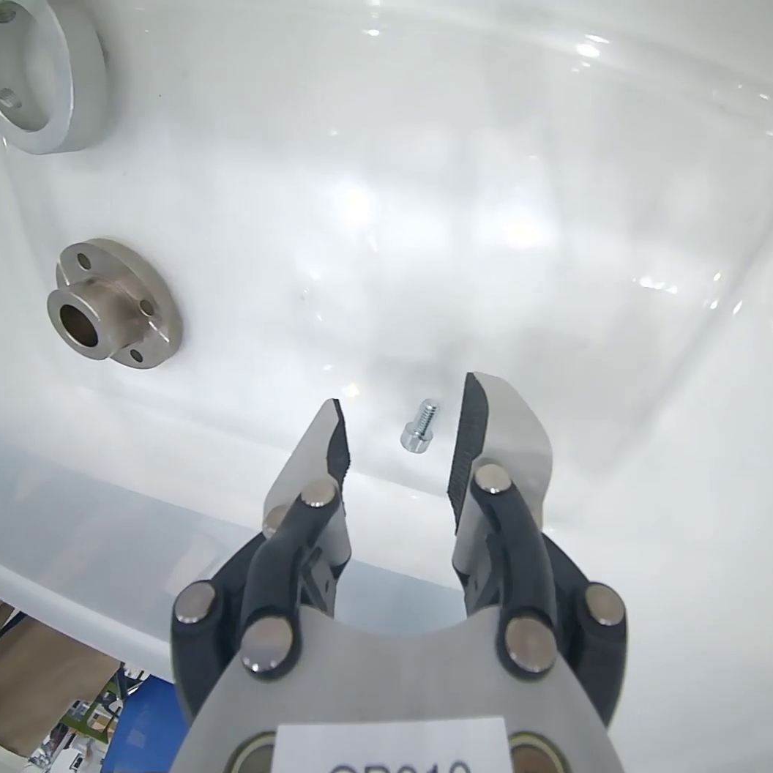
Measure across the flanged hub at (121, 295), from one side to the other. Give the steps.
Real size ~ 4.8 cm
Edge pixels: (103, 359), (134, 251)
Size in pixels = sqrt((134 - 103)**2 + (359 - 251)**2) = 112 px
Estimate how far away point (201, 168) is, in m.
0.12
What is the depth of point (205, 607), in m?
0.07
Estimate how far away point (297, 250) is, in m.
0.13
